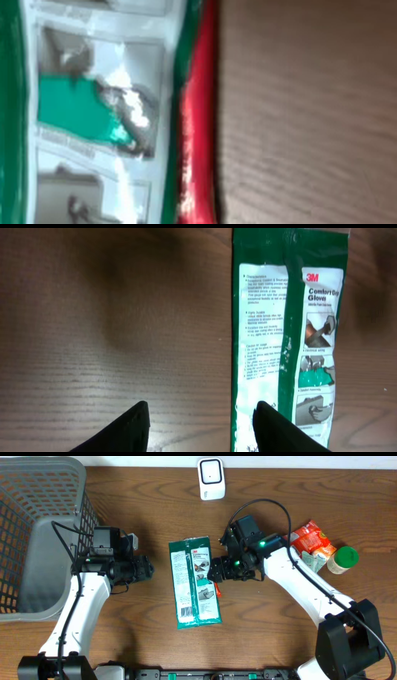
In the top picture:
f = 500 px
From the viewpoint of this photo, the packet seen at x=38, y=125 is 7.0 inches away.
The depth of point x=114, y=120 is 6.6 inches.
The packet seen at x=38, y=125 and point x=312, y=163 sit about 3.8 inches from each other.
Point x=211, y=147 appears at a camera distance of 6.9 inches.
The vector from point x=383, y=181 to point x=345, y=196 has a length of 0.5 inches.
